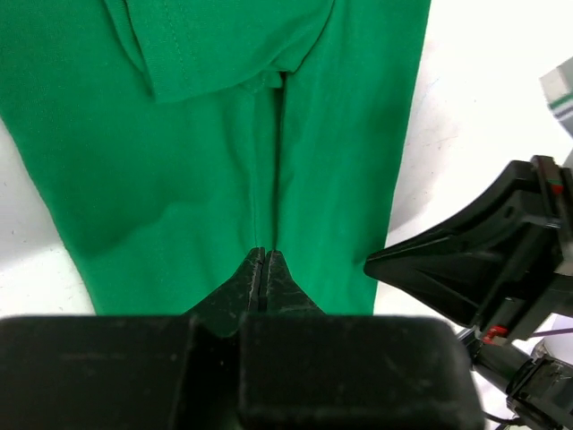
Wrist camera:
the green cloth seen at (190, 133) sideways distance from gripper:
left 1.5 inches
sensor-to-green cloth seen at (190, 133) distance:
6.6 inches
